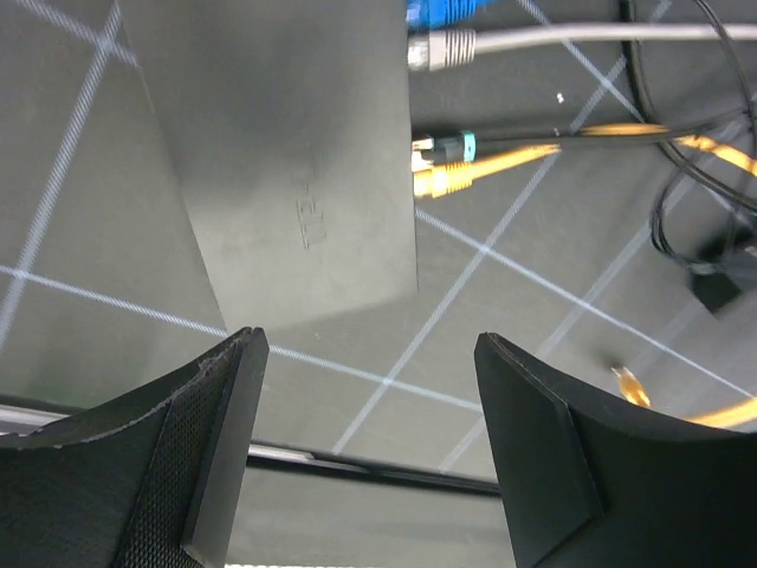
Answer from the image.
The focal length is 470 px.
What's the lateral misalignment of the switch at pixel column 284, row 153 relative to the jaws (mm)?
The lateral offset of the switch at pixel column 284, row 153 from the gripper fingertips is 35 mm to the left.
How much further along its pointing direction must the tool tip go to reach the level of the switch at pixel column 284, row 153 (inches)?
Depth-wise, along the approach, the switch at pixel column 284, row 153 lies in front of the fingers by 3.2 in.
